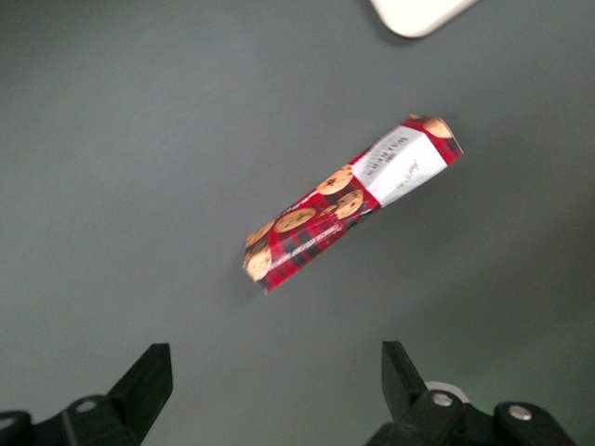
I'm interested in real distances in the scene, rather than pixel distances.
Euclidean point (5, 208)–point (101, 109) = 166 mm
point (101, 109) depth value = 392 mm
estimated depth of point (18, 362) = 467 mm
